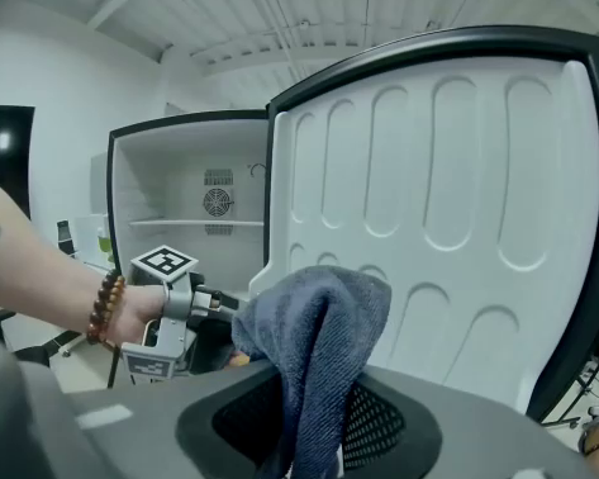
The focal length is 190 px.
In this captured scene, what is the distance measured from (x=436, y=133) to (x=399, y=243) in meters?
0.09

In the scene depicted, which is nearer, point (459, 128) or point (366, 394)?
point (366, 394)

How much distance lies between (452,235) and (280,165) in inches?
9.17

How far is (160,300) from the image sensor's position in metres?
0.17

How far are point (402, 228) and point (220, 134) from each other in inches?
16.24

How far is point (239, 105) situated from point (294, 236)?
4.08 m

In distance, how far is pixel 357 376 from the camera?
71 mm

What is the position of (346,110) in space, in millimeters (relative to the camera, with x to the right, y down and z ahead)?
(48, -141, 189)

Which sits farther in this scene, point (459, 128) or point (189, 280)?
point (189, 280)

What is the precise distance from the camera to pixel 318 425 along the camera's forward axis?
0.06 metres

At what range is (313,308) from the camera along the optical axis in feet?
0.26

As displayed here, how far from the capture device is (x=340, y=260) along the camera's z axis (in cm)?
20.8

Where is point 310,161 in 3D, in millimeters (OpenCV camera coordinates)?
(14, -100, 241)

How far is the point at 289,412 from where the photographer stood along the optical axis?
72 mm

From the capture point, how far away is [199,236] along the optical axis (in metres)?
0.58

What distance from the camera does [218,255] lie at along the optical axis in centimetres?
59.2

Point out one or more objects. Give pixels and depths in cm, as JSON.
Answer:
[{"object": "cloth", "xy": [317, 327], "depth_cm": 7.9}]

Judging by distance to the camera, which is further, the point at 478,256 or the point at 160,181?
the point at 160,181
